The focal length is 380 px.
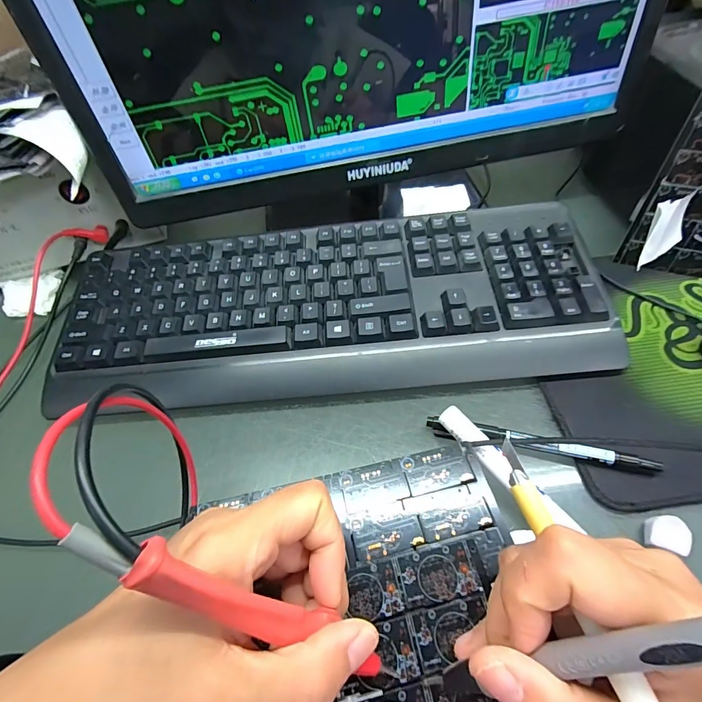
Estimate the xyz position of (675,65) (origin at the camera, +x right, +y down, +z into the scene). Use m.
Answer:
(0.253, -0.222, 0.299)

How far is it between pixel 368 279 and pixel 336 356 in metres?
0.070

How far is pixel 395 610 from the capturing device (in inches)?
7.08

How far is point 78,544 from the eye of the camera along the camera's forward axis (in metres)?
0.106

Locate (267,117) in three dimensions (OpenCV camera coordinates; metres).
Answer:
(-0.065, -0.181, 0.299)

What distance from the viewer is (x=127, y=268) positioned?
0.344 meters

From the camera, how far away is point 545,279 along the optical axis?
0.297 meters

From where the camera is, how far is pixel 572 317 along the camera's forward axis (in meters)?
0.281

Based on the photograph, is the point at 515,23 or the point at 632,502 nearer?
the point at 632,502

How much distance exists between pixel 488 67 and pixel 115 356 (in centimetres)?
36.4

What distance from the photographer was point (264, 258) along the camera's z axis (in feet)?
1.095

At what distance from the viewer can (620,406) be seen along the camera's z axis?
0.271m

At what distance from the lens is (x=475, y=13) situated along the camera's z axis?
0.886ft

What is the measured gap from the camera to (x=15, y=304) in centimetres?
37.6

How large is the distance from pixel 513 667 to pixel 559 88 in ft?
1.261

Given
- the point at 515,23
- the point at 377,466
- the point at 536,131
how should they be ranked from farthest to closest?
the point at 536,131 → the point at 515,23 → the point at 377,466

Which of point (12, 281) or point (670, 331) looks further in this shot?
point (12, 281)

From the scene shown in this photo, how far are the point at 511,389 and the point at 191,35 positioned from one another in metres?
0.332

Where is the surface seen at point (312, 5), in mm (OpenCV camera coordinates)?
(-26, -230, 256)

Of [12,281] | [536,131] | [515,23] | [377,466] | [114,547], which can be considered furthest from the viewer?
[12,281]

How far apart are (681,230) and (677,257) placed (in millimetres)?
26

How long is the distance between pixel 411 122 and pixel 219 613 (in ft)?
1.129
